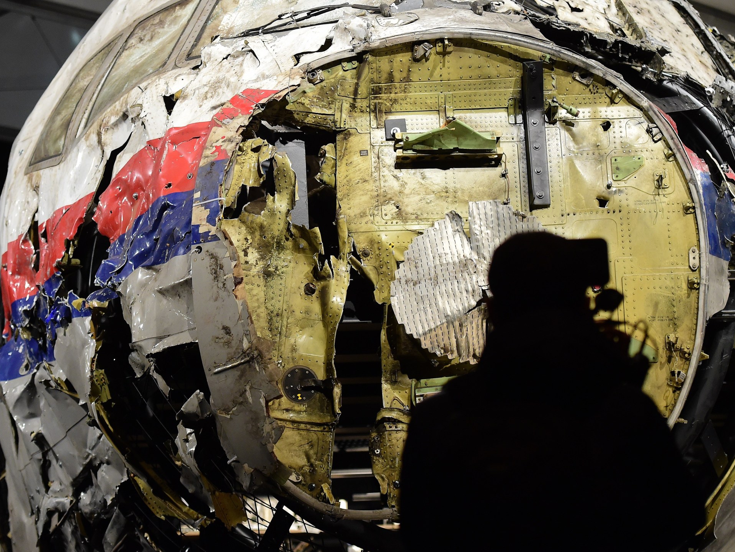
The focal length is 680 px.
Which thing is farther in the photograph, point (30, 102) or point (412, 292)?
point (30, 102)

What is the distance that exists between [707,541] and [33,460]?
4310 millimetres

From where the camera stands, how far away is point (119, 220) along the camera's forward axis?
4.08 m

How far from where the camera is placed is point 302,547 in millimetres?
4536

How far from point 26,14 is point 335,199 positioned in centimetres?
650

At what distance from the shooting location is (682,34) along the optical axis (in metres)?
5.22

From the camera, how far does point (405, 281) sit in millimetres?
3781

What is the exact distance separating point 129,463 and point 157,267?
1197mm

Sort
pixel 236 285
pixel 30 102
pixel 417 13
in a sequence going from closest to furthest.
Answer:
pixel 236 285
pixel 417 13
pixel 30 102

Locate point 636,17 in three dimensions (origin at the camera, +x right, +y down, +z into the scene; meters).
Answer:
(1.92, -1.85, 4.88)

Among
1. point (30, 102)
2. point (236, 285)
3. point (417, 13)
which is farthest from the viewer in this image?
point (30, 102)

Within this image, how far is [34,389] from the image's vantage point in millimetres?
4474

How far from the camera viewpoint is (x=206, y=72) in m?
4.37

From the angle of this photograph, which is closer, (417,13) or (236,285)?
(236,285)

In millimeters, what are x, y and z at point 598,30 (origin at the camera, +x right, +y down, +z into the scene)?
(1533, -1627, 4517)

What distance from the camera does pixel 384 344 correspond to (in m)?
3.86

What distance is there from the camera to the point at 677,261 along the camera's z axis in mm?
3967

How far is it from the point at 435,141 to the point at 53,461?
311cm

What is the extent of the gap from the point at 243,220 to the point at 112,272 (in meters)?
0.82

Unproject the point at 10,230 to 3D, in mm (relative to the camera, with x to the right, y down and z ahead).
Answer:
(-2622, -337, 5056)

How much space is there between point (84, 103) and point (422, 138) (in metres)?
2.75

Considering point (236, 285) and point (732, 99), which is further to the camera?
point (732, 99)

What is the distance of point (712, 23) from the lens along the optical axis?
8669 mm
